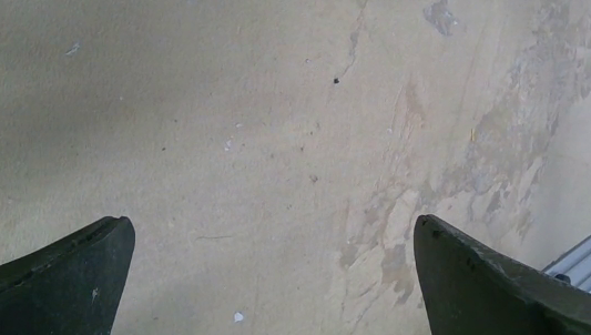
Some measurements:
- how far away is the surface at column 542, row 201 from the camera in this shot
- From the viewpoint of this photo, the surface at column 542, row 201 is 18.0 inches away.
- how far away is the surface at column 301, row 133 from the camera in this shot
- From the viewpoint of this photo, the surface at column 301, row 133 is 10.2 inches away.
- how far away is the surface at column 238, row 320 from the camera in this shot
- From the viewpoint of this photo, the surface at column 238, row 320 is 10.0 inches away.
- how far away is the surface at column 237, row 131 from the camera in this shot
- From the viewpoint of this photo, the surface at column 237, row 131 is 9.2 inches away.
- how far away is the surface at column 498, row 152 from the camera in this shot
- From the viewpoint of this photo, the surface at column 498, row 152 is 15.4 inches away.
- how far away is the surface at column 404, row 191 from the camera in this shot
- From the viewpoint of this photo, the surface at column 404, row 191 is 12.7 inches away.
